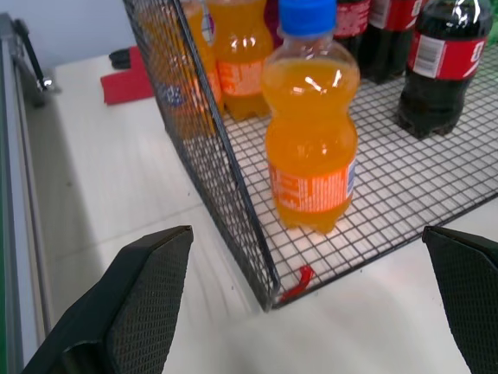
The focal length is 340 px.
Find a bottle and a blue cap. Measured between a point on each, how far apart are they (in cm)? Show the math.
Bottle: at (452, 29), depth ≈ 27.0 cm
Blue cap: at (304, 16), depth ≈ 16.5 cm
Difference across the image ≈ 13.6 cm
Depth difference = 27.0 - 16.5 = 10.5 cm
Total distance = sqrt(difference across the image^2 + depth difference^2) = sqrt(13.6^2 + 10.5^2) = 17.2 cm
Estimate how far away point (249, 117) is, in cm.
37.4
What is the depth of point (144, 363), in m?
0.069
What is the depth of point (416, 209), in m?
0.279
